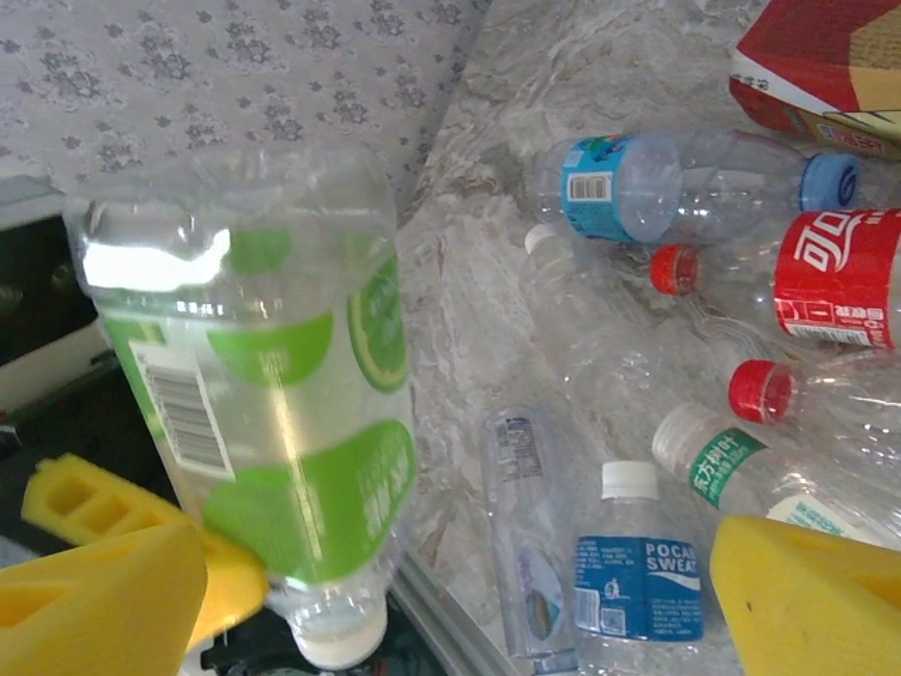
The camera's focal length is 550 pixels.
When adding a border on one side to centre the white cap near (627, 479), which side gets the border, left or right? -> right
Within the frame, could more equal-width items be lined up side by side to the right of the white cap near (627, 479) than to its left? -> no
